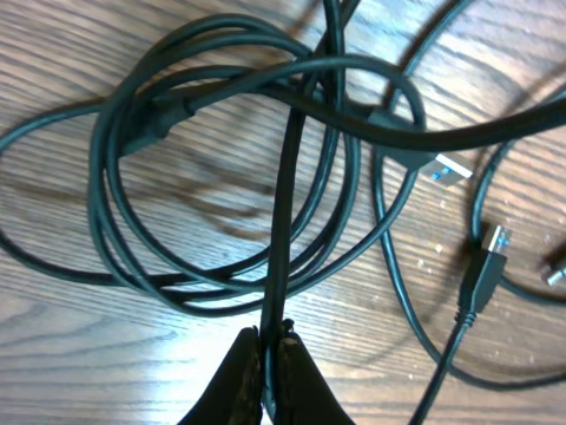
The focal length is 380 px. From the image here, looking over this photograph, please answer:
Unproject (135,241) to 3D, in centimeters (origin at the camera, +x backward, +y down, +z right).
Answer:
(-16.7, 1.3, -6.5)

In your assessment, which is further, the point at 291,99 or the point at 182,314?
the point at 182,314

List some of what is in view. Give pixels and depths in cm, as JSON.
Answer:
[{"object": "tangled coil", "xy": [132, 213], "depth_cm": 14.9}]

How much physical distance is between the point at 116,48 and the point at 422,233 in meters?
0.149

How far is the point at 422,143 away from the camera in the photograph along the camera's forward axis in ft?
0.312

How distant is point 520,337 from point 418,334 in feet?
0.204

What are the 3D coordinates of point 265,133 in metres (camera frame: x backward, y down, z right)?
(-0.155, -0.032, -0.007)

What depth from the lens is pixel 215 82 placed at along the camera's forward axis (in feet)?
0.454

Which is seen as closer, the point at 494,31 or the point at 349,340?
the point at 494,31

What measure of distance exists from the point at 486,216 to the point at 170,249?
0.477 feet

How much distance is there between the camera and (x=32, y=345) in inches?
7.26

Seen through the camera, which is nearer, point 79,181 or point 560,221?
point 79,181

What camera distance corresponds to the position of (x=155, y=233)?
0.167 meters

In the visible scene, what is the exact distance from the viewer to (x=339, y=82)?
0.140 metres

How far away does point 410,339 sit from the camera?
20.3cm

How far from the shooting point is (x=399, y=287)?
183mm

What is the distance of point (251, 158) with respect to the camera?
0.158 meters

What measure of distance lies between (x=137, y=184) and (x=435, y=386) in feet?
0.620
